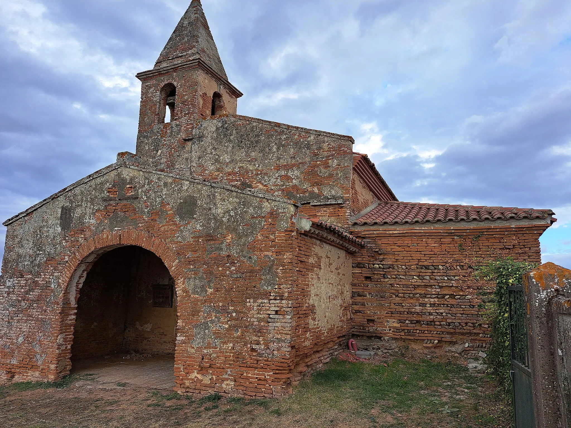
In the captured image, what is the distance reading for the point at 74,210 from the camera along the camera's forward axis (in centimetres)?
894

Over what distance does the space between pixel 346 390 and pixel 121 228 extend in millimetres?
5770

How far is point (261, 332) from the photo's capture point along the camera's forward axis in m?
6.96

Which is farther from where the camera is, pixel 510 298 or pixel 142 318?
pixel 142 318

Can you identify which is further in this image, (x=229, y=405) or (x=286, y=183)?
(x=286, y=183)

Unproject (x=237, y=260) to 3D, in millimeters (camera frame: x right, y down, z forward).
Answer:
(-934, 902, 7367)

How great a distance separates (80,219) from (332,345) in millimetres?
6515

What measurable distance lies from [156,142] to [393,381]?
10254mm

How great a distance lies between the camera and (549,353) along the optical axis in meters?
3.35

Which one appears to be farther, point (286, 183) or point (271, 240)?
point (286, 183)

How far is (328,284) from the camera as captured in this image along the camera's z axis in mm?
8656

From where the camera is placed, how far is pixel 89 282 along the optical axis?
1123 cm

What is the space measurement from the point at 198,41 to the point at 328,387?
1216 cm

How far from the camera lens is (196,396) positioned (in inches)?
281

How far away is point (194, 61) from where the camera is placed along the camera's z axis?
12914 mm

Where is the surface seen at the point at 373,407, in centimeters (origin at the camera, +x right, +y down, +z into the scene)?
(148, 325, 642)

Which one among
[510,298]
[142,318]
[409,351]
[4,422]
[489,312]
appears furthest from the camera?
[142,318]

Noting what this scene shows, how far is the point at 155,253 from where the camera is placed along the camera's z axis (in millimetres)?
8109

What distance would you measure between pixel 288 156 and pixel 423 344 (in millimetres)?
6132

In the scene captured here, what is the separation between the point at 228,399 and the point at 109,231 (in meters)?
4.44

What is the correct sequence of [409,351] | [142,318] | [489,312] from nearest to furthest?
[489,312] → [409,351] → [142,318]

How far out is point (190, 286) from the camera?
7621mm

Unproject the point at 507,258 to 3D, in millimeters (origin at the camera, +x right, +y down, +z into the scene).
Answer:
(5005, 1002, 8602)
